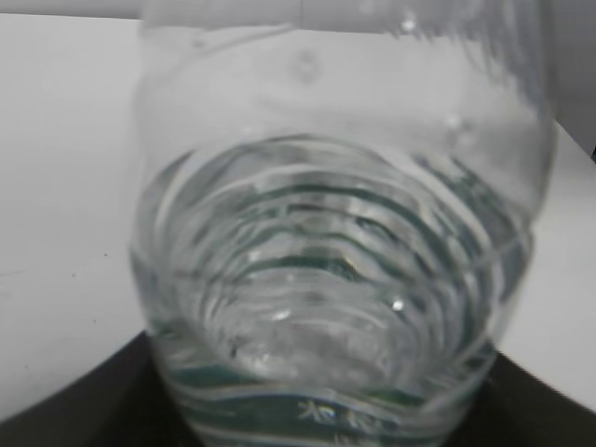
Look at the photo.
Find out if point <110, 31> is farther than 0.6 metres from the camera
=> no
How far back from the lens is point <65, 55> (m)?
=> Maybe 0.317 metres.
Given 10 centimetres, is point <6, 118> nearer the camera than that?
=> no
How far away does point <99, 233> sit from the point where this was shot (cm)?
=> I'd estimate 19.2 centimetres.
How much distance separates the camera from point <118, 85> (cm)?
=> The camera is 29.4 centimetres from point <118, 85>.
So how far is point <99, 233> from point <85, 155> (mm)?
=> Roughly 62 millimetres in a straight line.
